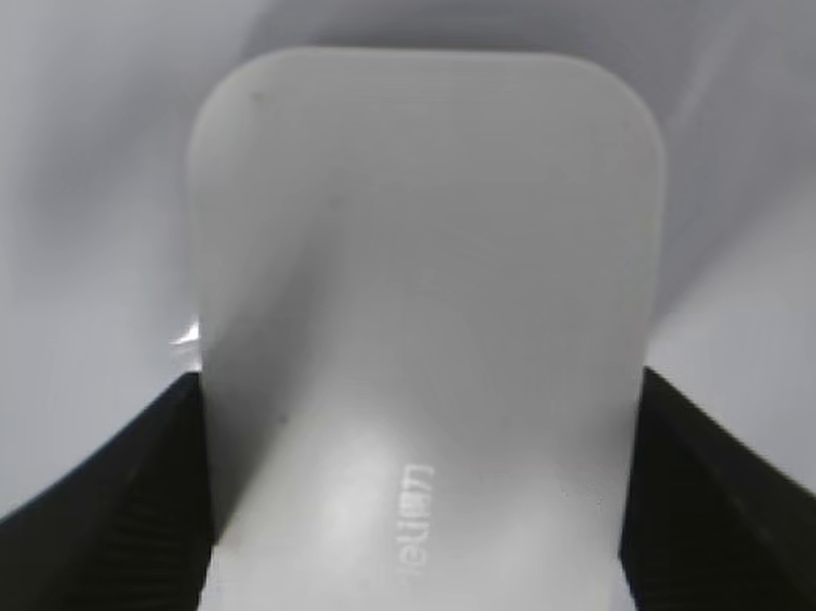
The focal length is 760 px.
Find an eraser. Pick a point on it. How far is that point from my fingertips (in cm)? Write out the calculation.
Where the fingertips would meet: pixel (415, 419), depth ≈ 12.1 cm
Eraser: pixel (419, 272), depth ≈ 10.1 cm
Forward = object depth - fingertip depth = 10.1 - 12.1 = -2.0 cm
Right of the fingertips ≈ 0.1 cm
Down from the fingertips ≈ -2.4 cm
Straight-line distance = sqrt(forward^2 + right^2 + down^2) = sqrt((-2.0)^2 + 0.1^2 + (-2.4)^2) = 3.1 cm
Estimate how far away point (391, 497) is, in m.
0.110
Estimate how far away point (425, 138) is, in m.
0.097
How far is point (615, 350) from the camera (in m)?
0.104
